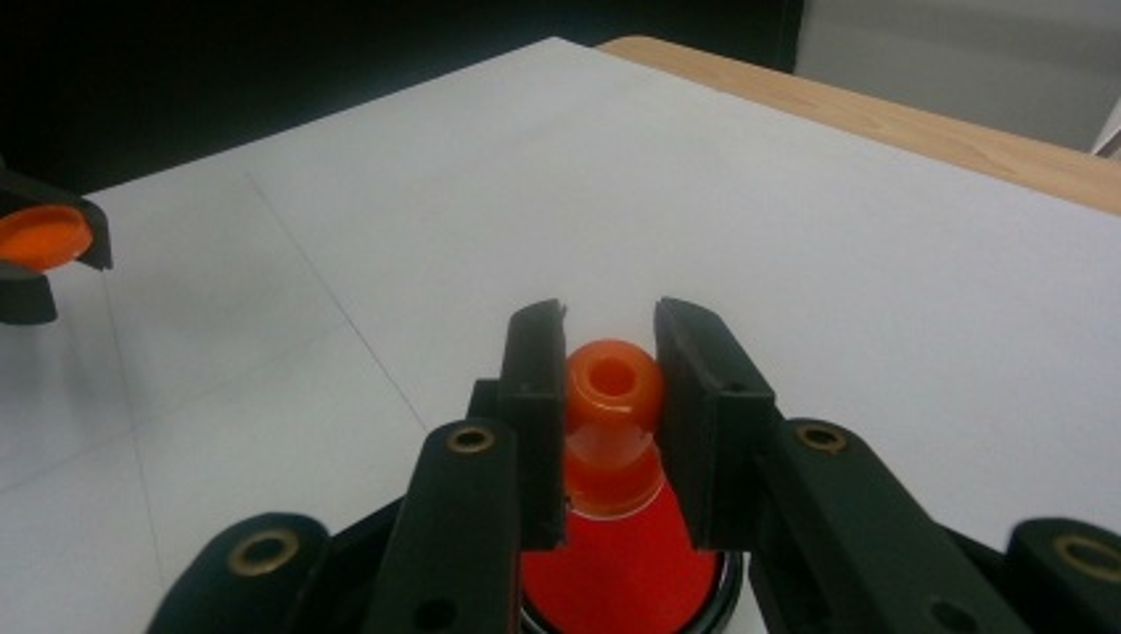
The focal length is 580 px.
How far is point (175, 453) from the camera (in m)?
0.216
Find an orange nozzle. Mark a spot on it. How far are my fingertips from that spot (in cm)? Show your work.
Where the fingertips would meet: at (604, 350), depth ~ 11.2 cm
Orange nozzle: at (612, 463), depth ~ 9.7 cm
Ahead = object depth - fingertip depth = 9.7 - 11.2 = -1.5 cm
Right of the fingertips ~ 0.0 cm
Down from the fingertips ~ 1.8 cm
Total distance = sqrt(ahead**2 + right**2 + down**2) = sqrt((-1.5)**2 + 0.0**2 + 1.8**2) = 2.3 cm
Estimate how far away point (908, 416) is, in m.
0.194
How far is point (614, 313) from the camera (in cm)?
24.7
